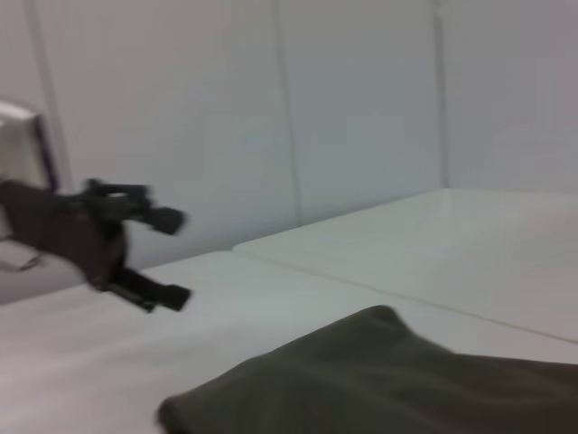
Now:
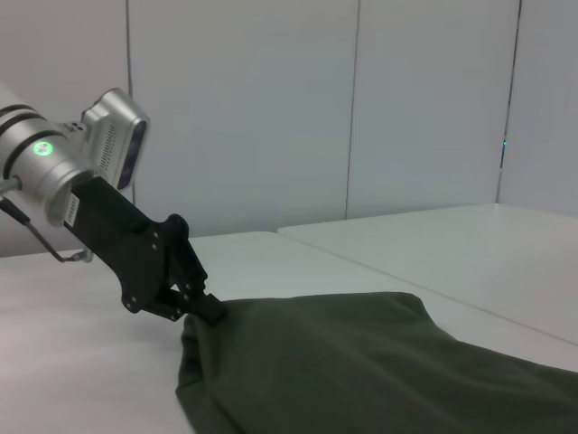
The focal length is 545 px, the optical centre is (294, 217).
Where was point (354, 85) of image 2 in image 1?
[288, 94]
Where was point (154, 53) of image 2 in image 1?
[80, 92]
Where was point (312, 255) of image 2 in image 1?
[267, 271]
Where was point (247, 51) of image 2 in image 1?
[174, 77]
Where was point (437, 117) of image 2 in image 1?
[375, 113]
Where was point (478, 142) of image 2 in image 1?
[419, 131]
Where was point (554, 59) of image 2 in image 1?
[479, 41]
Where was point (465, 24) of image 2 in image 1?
[389, 20]
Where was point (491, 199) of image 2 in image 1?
[437, 184]
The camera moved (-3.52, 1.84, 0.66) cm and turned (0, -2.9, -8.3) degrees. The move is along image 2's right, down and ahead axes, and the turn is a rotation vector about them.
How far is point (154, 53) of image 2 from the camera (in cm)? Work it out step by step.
Same point in image 1: (80, 92)
Lens distortion: small
Corrected for the turn = (80, 92) rotated by (0, 2.9, 8.3) degrees = (131, 67)
Parallax in x = 131 - 154 = -23 px
Pixels from centre = 131 - 294 = -163 px
Depth = (focal length × move right - pixels from centre × move ahead) / parallax = (545 × (-3.52) - (-163) × 0.66) / (-23) = (-1918.4 - (-107.58)) / (-23) = -1810.82 / (-23) = 78.7 cm
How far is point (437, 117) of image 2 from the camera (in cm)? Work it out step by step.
Same point in image 1: (375, 113)
Lens distortion: small
Corrected for the turn = (375, 113) rotated by (0, 2.9, 8.3) degrees = (418, 127)
Parallax in x = 418 - 437 = -19 px
Pixels from centre = 418 - 294 = 124 px
Depth = (focal length × move right - pixels from centre × move ahead) / parallax = (545 × (-3.52) - 124 × 0.66) / (-19) = (-1918.4 - 81.84) / (-19) = -2000.24 / (-19) = 105.3 cm
